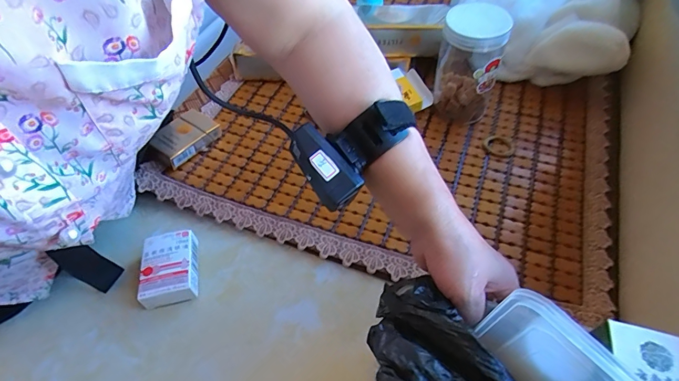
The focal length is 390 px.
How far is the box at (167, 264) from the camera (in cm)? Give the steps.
Edges: (168, 232), (168, 305)
Real size ≈ 8.5 cm
Size in the image = 305 - 232 = 73 px
Distance from the camera = focal length * real size / size in the image = 390 * 8.5 / 73 = 45.4 cm
